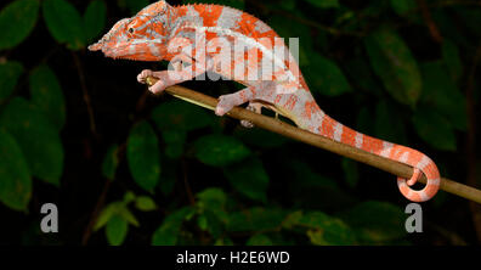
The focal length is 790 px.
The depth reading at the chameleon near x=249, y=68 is 0.578 metres.
